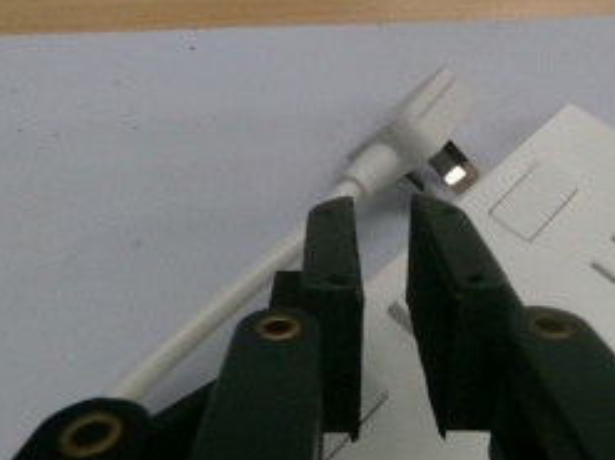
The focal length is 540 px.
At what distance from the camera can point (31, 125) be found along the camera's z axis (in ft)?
0.619

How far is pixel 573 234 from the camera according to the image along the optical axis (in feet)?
0.487

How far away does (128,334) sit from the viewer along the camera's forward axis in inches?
5.92

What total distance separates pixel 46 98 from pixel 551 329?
0.189 m

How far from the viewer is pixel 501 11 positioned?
289 millimetres

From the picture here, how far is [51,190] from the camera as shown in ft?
0.573

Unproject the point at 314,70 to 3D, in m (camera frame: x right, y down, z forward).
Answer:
(0.003, -0.065, 0.217)

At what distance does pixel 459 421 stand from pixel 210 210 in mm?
115

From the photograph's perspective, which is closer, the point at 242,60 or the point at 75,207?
the point at 75,207

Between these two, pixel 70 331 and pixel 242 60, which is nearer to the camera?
pixel 70 331

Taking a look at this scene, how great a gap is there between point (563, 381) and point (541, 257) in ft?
0.295

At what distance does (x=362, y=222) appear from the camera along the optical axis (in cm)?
17.8

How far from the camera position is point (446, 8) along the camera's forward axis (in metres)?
0.286

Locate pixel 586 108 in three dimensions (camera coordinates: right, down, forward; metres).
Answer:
(0.116, -0.051, 0.218)

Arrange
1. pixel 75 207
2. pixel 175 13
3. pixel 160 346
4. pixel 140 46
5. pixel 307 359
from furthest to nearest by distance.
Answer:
1. pixel 175 13
2. pixel 140 46
3. pixel 75 207
4. pixel 160 346
5. pixel 307 359

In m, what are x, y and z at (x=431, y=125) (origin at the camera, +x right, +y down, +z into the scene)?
(0.037, -0.031, 0.157)

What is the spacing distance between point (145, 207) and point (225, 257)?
3.2 centimetres

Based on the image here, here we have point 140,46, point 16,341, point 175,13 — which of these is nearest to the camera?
point 16,341

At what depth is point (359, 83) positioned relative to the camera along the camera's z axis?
21.5 cm

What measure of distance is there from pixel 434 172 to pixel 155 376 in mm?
108

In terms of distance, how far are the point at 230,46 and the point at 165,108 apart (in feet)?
0.142

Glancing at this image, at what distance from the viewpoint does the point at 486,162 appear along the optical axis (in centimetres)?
19.6

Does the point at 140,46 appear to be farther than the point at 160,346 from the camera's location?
Yes
